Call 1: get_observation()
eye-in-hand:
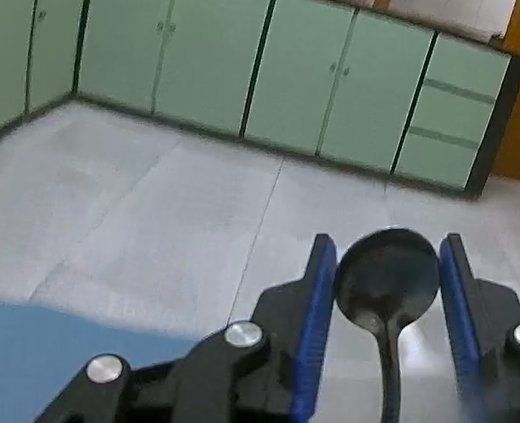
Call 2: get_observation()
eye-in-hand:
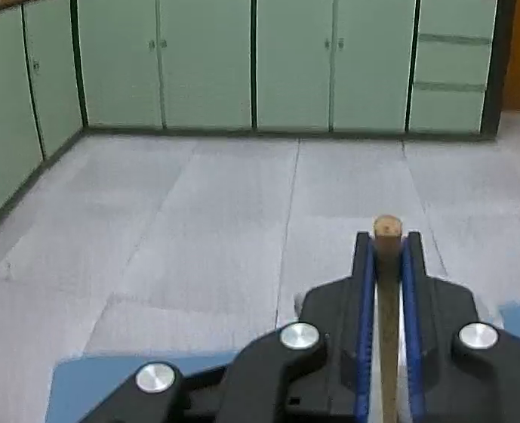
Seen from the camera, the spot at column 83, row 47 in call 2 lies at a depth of 84 inches.
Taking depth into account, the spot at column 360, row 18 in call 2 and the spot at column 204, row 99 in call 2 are 33 inches apart.
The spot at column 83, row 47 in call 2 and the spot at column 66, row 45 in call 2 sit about 4 inches from each other.
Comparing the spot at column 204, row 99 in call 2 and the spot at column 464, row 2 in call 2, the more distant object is the spot at column 204, row 99 in call 2.
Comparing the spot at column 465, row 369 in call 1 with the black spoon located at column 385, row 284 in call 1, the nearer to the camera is the spot at column 465, row 369 in call 1.
